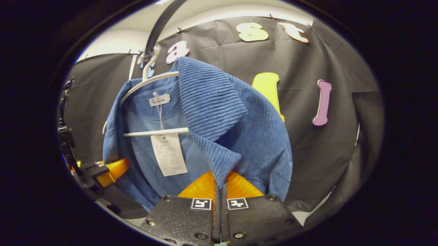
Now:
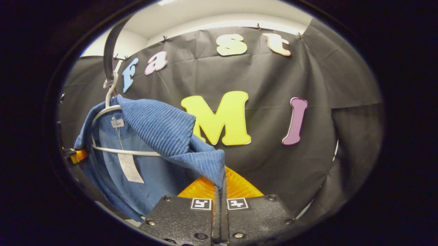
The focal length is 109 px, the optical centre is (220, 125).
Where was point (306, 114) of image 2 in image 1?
[331, 96]
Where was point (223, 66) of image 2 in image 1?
[249, 50]
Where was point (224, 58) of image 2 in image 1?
[248, 44]
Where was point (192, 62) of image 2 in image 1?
[216, 48]
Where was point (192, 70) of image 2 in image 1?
[219, 55]
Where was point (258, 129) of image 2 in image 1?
[290, 109]
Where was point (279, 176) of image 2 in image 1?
[308, 159]
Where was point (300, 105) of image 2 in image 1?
[326, 87]
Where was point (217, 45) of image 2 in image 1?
[239, 33]
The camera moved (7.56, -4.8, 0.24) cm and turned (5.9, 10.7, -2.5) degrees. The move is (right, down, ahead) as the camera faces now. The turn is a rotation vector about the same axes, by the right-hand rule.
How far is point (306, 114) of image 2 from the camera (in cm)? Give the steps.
Same point in image 1: (331, 96)
Lens distortion: too large to triangulate
Depth ≈ 48.2 cm
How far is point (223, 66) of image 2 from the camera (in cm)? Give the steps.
Same point in image 1: (249, 50)
Lens distortion: too large to triangulate
Depth ≈ 53.0 cm
